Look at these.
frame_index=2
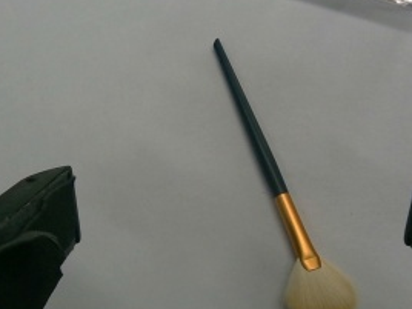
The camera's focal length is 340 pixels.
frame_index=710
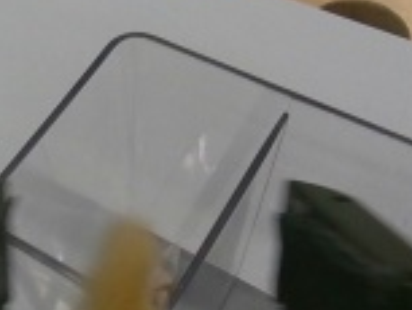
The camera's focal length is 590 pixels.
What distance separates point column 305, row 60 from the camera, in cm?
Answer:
28.4
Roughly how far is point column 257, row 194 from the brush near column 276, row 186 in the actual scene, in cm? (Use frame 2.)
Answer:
1.0
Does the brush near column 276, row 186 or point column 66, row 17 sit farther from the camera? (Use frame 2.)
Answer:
point column 66, row 17
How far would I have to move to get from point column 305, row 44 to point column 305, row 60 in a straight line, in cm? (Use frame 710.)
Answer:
1.0
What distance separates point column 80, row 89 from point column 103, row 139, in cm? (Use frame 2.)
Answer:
4.1
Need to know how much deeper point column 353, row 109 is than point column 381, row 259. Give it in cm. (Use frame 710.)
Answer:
19.3
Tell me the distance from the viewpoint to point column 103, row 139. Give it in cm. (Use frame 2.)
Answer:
18.7
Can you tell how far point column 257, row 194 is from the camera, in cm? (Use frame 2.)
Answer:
16.3
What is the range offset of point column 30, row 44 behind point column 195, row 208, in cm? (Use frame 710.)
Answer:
7.8
